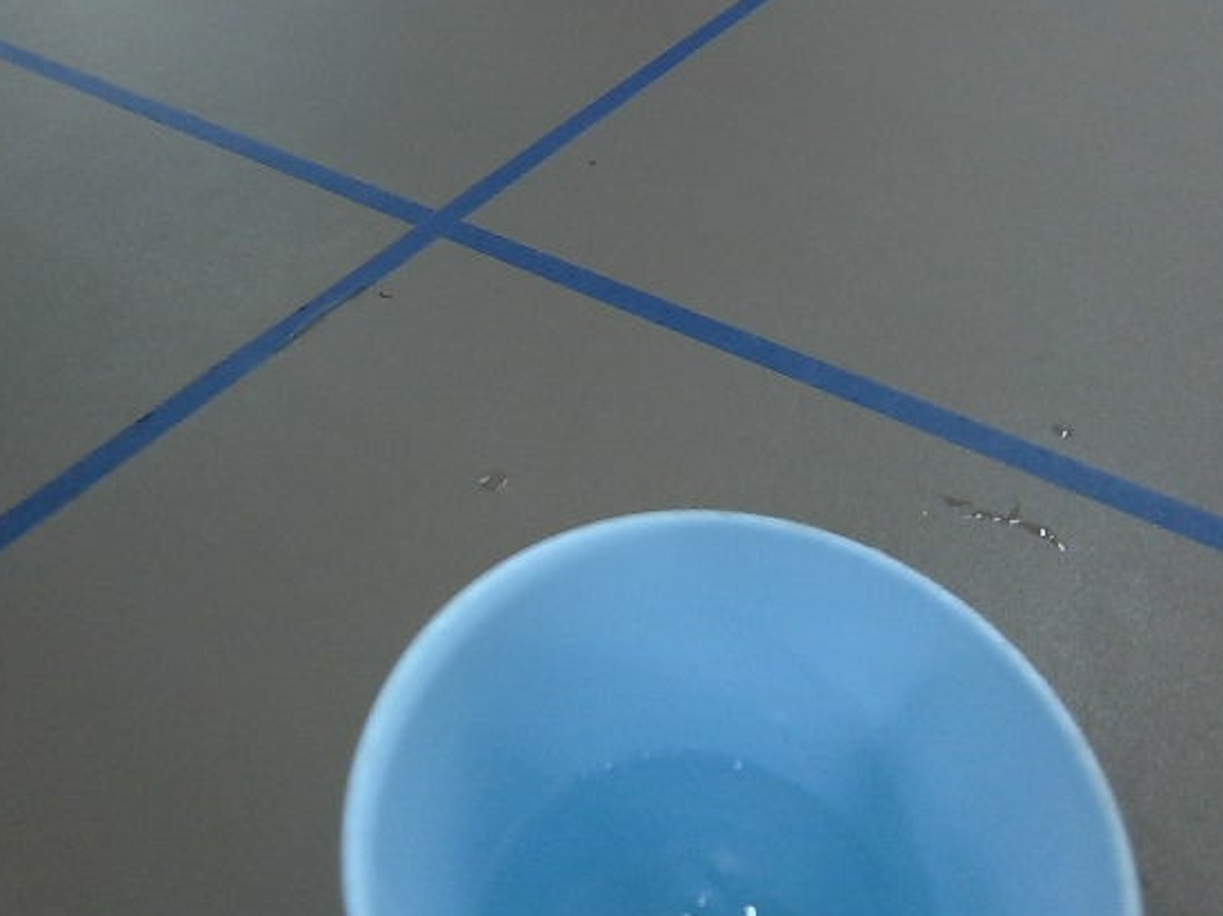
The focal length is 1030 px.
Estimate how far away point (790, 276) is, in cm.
30.4
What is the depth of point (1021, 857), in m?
0.11
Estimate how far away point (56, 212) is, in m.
0.35
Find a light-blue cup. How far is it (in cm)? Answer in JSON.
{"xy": [688, 741], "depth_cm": 15.1}
